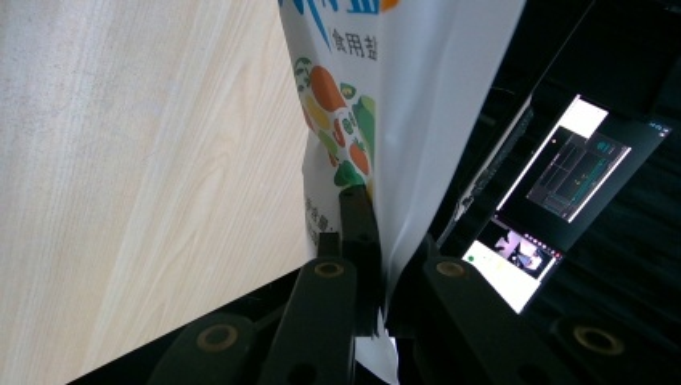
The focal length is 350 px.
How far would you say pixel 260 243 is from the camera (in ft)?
1.43

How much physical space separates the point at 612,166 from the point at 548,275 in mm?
544

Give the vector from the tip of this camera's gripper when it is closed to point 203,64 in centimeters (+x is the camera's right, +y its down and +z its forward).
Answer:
(-9.8, -9.0, 11.5)

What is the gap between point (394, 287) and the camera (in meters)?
0.08

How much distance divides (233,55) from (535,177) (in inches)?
60.32

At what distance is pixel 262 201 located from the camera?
381 millimetres

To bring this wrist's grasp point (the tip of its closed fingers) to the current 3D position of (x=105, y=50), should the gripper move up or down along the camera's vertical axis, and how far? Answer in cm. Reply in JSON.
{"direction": "up", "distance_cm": 7.9}

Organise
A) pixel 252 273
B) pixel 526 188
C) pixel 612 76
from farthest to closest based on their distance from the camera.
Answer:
pixel 526 188 > pixel 612 76 > pixel 252 273

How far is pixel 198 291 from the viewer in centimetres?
37.5

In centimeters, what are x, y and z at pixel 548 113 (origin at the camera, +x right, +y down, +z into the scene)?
(83.9, -31.9, 139.6)

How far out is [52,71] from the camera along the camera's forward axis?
16.6cm

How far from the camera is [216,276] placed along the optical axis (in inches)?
15.36

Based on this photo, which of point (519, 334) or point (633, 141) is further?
point (633, 141)

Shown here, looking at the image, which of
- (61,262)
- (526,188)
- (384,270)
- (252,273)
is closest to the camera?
(384,270)

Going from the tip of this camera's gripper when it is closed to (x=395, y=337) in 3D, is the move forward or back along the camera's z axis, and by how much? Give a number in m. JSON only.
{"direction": "back", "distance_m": 0.028}

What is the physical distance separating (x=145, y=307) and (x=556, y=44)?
117.1cm

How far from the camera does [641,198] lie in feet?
5.35

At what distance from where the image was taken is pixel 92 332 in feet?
0.93

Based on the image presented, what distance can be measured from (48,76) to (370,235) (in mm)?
181

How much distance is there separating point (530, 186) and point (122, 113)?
5.267 ft

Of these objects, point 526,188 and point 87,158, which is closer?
point 87,158

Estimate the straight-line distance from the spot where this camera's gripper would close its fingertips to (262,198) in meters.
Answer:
0.28

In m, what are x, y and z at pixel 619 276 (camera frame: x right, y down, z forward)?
(1.399, 0.424, 1.734)

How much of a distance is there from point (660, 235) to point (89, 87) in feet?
7.29

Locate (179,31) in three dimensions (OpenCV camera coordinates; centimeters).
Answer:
(-9.4, -9.4, 20.2)

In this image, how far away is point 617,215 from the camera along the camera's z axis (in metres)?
1.68

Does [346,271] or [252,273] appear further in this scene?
[252,273]
